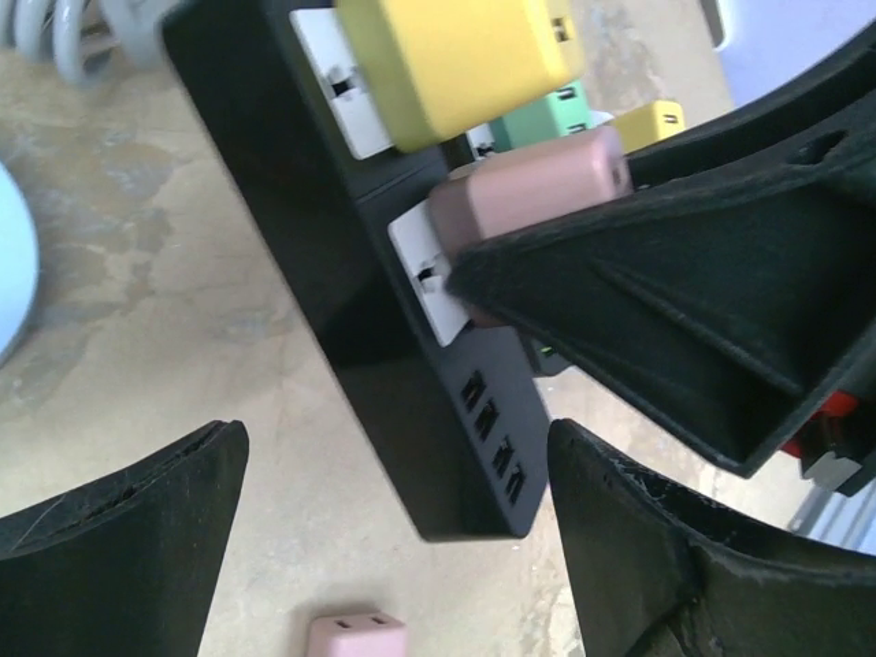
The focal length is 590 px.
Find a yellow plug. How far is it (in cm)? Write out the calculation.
Position in the image: (461, 58)
Edge pixels: (364, 75), (578, 75)
Size in the image = 578 − 364 = 214 px
Actual size ≈ 4.8 cm
Depth = focal length × actual size ÷ size in the image = 590 × 4.8 ÷ 214 = 13.2 cm
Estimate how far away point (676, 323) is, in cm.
12.3
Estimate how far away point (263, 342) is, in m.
0.266
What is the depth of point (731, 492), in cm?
46.4
